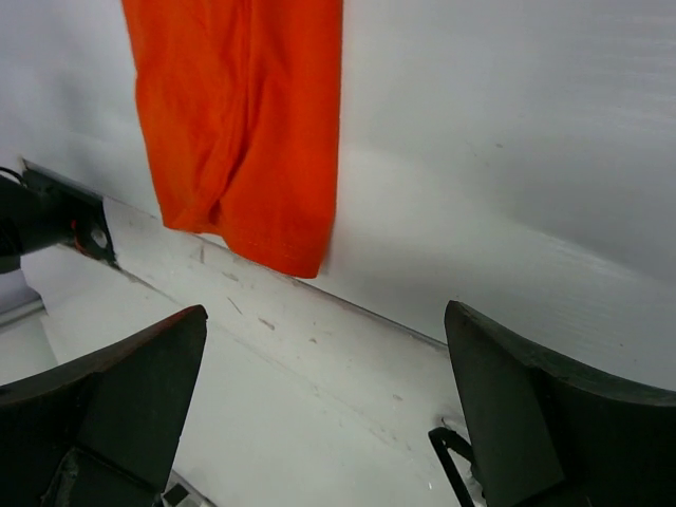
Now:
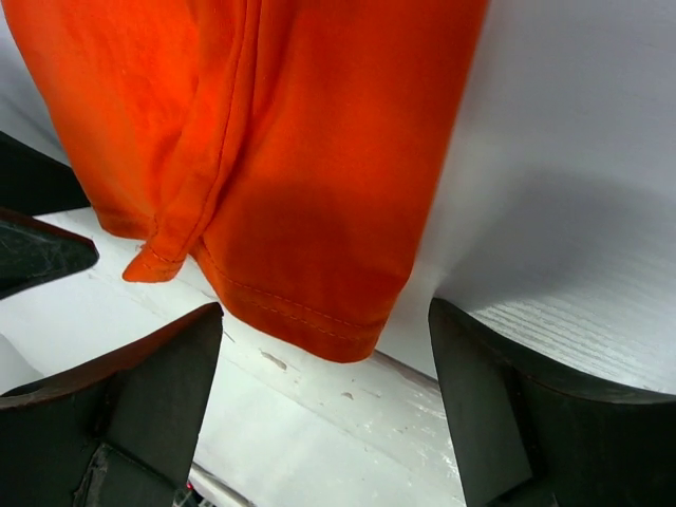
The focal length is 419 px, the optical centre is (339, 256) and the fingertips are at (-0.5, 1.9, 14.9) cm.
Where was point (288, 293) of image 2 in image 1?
[263, 232]
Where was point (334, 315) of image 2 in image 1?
[288, 243]
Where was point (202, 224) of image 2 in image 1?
[219, 192]
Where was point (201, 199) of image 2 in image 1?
[219, 176]
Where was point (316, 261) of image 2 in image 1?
[280, 209]
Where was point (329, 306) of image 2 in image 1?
[286, 238]
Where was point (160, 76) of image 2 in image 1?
[207, 118]
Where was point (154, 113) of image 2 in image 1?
[202, 138]
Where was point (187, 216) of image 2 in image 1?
[211, 187]
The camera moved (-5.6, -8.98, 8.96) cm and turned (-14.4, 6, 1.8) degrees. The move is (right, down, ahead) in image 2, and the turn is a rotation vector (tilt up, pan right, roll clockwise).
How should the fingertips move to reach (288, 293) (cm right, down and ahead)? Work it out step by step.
Match in image 1: (263, 232)
Lens distortion: small
With the camera's turn undone = (263, 232) rotated by (14.4, -6, -1.8) degrees = (209, 124)
Disparity in y = 124 − 293 = -169 px
Pixels from centre = 124 − 256 = -132 px
Depth = (focal length × move down − pixels from centre × move ahead) ÷ disparity = (419 × (-8.98) − (-132) × 8.96) ÷ (-169) = (-3762.62 − (-1182.72)) ÷ (-169) = -2579.9 ÷ (-169) = 15.3 cm
Right of the camera = (x − centre x) × depth ÷ focal length = (288 − 339) × 15.3 ÷ 419 = -1.9 cm
Down from the camera = (y − centre y) × depth ÷ focal length = (293 − 256) × 15.3 ÷ 419 = 1.4 cm
Offset = (right, down, depth) − fingertips = (-1.9, 1.4, 15.3) − (-0.5, 1.9, 14.9) = (-1.4, -0.5, 0.4) cm
Between the fingers? maybe
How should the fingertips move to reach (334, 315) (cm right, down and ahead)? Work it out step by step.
Match in image 1: (288, 243)
Lens distortion: small
With the camera's turn undone = (288, 243) rotated by (14.4, -6, -1.8) degrees = (237, 136)
Disparity in y = 136 − 315 = -179 px
Pixels from centre = 136 − 256 = -120 px
Depth = (focal length × move down − pixels from centre × move ahead) ÷ disparity = (419 × (-8.98) − (-120) × 8.96) ÷ (-179) = (-3762.62 − (-1075.2)) ÷ (-179) = -2687.42 ÷ (-179) = 15.0 cm
Right of the camera = (x − centre x) × depth ÷ focal length = (334 − 339) × 15.0 ÷ 419 = -0.2 cm
Down from the camera = (y − centre y) × depth ÷ focal length = (315 − 256) × 15.0 ÷ 419 = 2.1 cm
Offset = (right, down, depth) − fingertips = (-0.2, 2.1, 15.0) − (-0.5, 1.9, 14.9) = (0.3, 0.2, 0.1) cm
Between the fingers? yes
